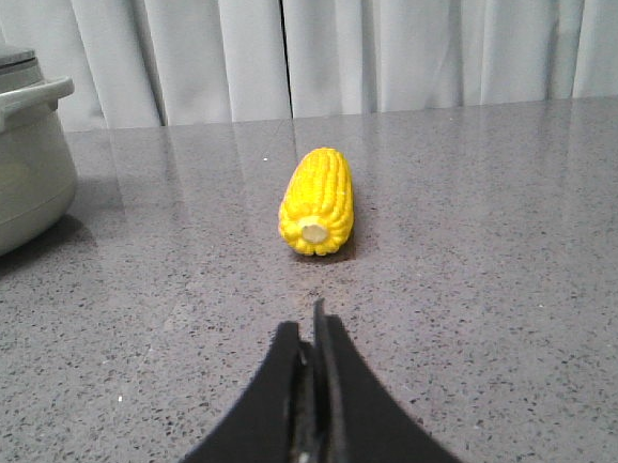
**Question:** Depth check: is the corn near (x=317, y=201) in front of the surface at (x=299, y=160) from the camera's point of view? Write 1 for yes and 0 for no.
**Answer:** 1

